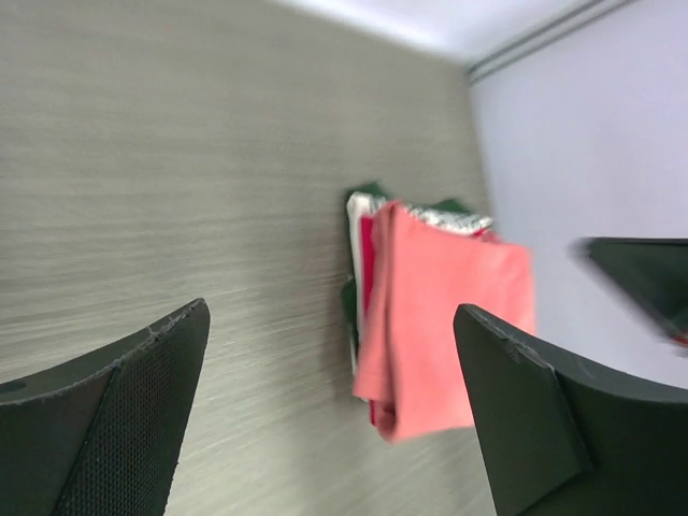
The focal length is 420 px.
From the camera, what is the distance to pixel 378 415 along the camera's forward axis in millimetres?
369

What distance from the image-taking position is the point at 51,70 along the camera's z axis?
30.0 cm

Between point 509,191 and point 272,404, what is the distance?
0.526m

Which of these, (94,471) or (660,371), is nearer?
(94,471)

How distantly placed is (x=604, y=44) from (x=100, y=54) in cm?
62.0

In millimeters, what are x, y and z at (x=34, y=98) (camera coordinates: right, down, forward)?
(-216, -113, 291)

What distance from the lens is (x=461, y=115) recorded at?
2.120ft

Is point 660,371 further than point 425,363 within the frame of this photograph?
Yes

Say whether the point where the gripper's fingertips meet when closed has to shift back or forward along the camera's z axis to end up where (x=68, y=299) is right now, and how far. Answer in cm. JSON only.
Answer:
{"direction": "forward", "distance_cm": 13.8}

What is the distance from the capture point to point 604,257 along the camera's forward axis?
0.935 feet

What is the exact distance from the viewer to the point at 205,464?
0.332m

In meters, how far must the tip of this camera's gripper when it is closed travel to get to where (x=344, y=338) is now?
0.296

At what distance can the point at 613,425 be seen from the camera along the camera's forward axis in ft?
0.215

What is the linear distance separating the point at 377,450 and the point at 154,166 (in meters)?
0.354

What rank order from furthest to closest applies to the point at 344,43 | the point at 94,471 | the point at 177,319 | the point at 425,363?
the point at 344,43 > the point at 425,363 > the point at 177,319 > the point at 94,471

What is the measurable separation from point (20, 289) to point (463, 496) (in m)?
0.522

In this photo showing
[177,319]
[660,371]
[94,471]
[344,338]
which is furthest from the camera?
[660,371]

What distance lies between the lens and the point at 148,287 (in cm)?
32.2

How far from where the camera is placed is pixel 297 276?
0.411m

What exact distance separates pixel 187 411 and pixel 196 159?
11.09 inches

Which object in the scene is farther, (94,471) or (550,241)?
(550,241)

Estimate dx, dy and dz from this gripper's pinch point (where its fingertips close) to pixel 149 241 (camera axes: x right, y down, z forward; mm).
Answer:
(-149, -33, 178)

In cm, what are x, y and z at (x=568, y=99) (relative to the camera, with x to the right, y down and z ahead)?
(33.1, -23.9, 62.0)

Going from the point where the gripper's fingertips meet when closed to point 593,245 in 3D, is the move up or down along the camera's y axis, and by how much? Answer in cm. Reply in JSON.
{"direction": "up", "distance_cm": 2.9}

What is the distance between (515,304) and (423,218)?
0.490 feet

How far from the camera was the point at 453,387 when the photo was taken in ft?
1.338

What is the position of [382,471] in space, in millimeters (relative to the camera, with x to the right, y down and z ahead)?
(39, 224, 447)
